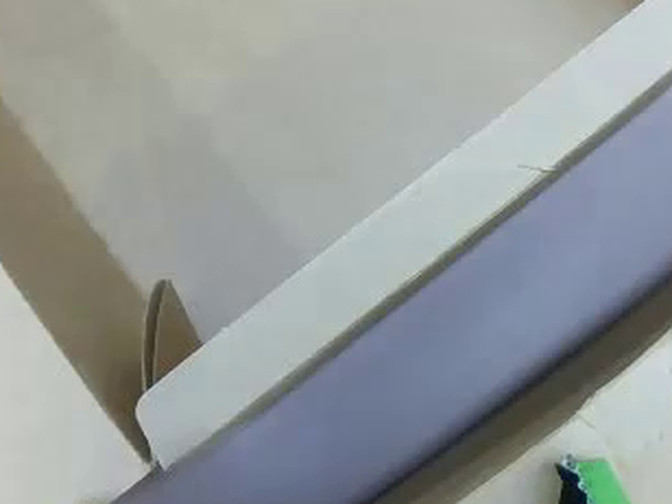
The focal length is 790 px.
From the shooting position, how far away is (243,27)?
0.252 m

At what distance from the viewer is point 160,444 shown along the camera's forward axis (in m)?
0.149

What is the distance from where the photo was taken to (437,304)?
236 millimetres

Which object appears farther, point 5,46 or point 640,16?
point 5,46

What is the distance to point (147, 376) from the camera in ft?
0.618

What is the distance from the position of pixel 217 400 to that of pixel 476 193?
0.064 metres

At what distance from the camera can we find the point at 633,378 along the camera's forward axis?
0.495ft

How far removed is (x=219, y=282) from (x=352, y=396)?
0.054 m

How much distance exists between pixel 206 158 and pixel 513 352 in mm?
113

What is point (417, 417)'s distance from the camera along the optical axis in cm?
23.0

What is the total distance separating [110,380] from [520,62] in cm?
16.0

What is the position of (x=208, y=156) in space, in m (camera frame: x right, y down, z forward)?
(-0.040, -0.031, 0.248)

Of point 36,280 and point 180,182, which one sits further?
point 180,182

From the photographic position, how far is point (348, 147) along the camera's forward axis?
0.806ft

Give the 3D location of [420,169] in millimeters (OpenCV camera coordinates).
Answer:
(26, -26, 244)

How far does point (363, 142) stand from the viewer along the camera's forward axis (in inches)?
9.67

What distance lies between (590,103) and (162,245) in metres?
0.143

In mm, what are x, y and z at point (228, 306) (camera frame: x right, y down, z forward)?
(-33, 17, 243)

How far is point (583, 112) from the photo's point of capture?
0.153 meters

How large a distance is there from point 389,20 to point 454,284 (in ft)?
0.286

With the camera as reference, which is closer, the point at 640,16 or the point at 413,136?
the point at 640,16
